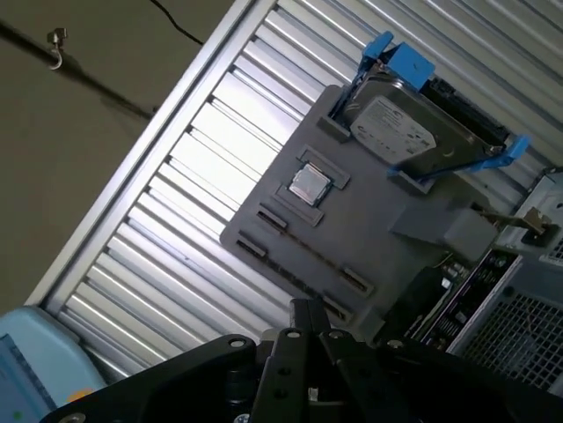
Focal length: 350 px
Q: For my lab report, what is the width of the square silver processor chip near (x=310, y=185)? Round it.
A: 4 cm
